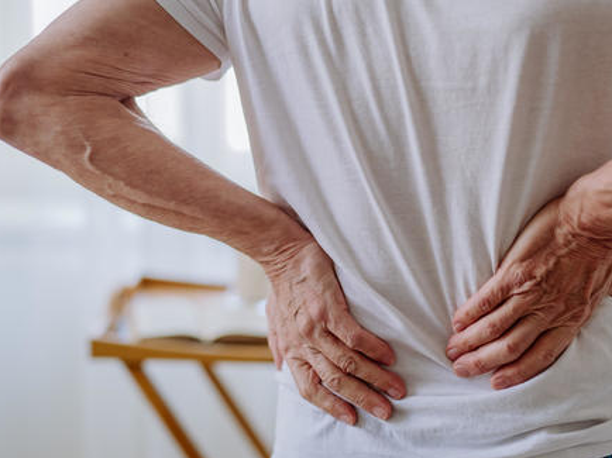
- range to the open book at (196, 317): 194.4 cm.
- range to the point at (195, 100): 227.2 cm.
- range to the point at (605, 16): 99.4 cm.
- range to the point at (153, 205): 112.9 cm.
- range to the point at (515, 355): 106.9 cm.
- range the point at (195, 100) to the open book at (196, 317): 53.6 cm.
